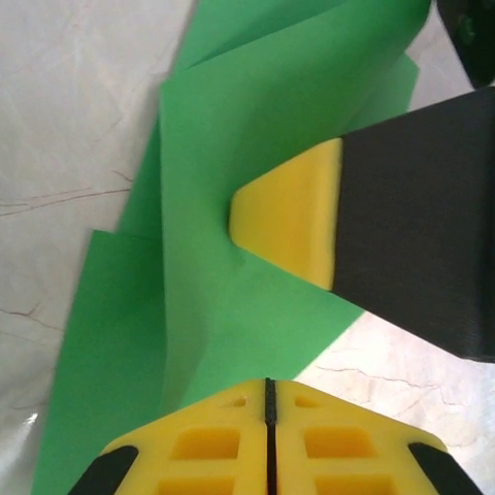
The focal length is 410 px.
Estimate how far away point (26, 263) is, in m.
0.090
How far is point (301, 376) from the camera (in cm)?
15.2
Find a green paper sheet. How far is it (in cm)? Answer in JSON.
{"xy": [104, 392], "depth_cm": 10.5}
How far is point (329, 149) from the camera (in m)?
0.091
